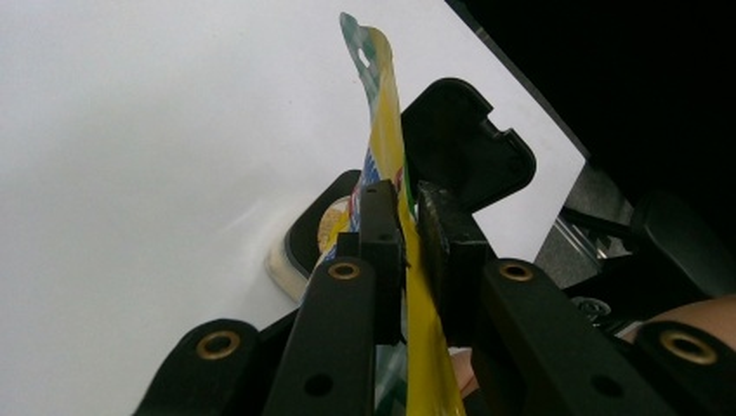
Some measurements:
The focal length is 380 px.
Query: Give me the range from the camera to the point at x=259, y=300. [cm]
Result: About 26.7 cm.
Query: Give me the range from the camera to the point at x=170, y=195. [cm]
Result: About 26.2 cm.
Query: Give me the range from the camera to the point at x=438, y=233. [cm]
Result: About 8.7 cm.
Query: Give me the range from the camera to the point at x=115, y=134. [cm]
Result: About 25.7 cm.
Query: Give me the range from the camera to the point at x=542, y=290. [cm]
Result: About 6.8 cm.
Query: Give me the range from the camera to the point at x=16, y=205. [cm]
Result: About 22.4 cm.
